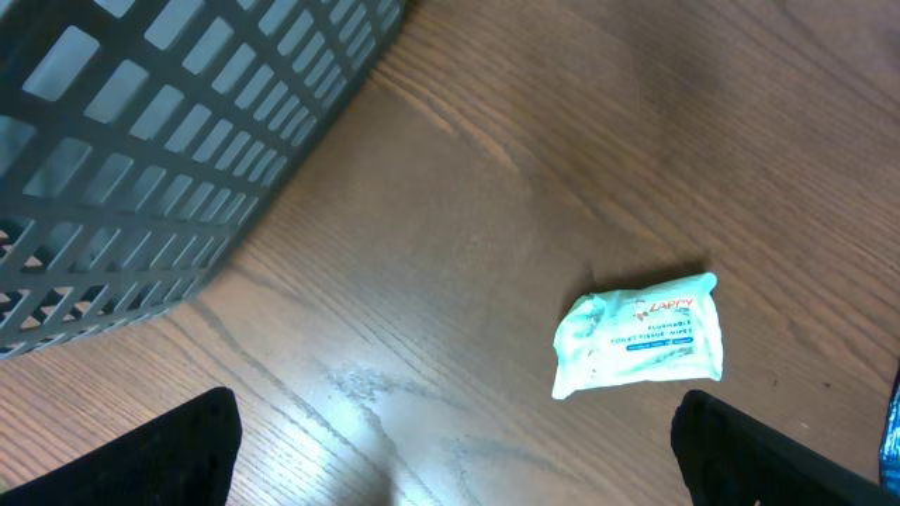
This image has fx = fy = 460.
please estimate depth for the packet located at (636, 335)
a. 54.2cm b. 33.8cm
b
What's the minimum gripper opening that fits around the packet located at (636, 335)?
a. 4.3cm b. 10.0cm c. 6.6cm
c
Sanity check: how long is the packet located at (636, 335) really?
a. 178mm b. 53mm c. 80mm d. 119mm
d
